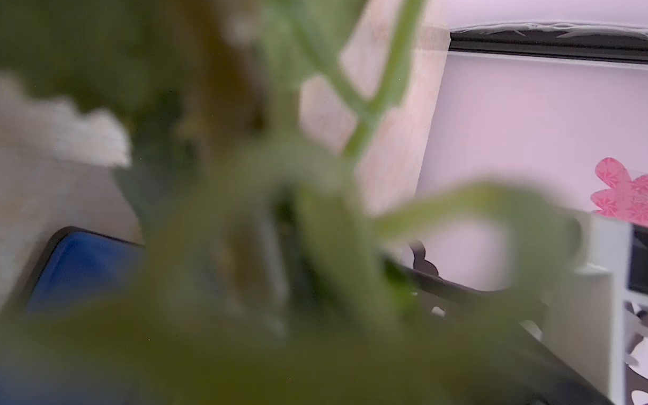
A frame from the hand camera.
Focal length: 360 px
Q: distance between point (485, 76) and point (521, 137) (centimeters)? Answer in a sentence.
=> The segment joining point (485, 76) and point (521, 137) has a length of 14.6 centimeters.
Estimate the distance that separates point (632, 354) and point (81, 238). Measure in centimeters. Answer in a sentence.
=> A string stretched from point (632, 354) to point (81, 238) would measure 83.3 centimeters.
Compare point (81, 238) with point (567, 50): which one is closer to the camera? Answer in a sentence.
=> For point (81, 238) versus point (567, 50), closer to the camera is point (81, 238).
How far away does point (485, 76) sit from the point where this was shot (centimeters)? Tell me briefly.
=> The camera's distance to point (485, 76) comes out to 80.9 centimeters.
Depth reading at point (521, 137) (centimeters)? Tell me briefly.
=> The camera sees point (521, 137) at a depth of 77.3 centimeters.
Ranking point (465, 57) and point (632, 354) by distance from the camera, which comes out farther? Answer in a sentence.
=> Comparing point (465, 57) with point (632, 354), the object at greater depth is point (465, 57).
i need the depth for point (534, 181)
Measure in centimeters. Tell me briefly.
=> From the lens, point (534, 181) is about 75.7 centimeters away.
